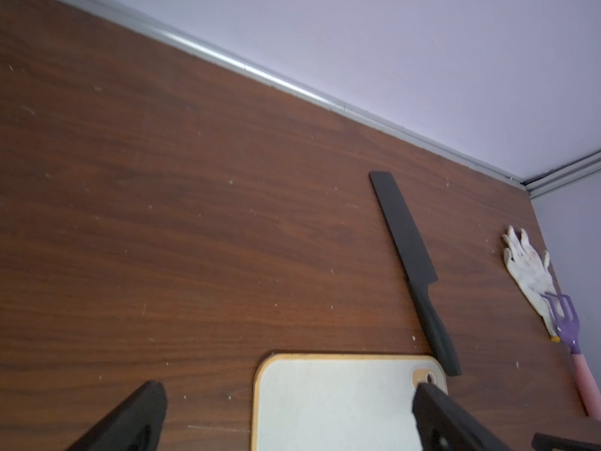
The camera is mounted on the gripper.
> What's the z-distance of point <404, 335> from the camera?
about 32.3 centimetres
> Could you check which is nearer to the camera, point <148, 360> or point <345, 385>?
point <148, 360>
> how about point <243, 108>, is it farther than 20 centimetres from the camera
yes
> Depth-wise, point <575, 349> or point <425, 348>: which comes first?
point <425, 348>
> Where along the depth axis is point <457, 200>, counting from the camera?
about 48.2 centimetres
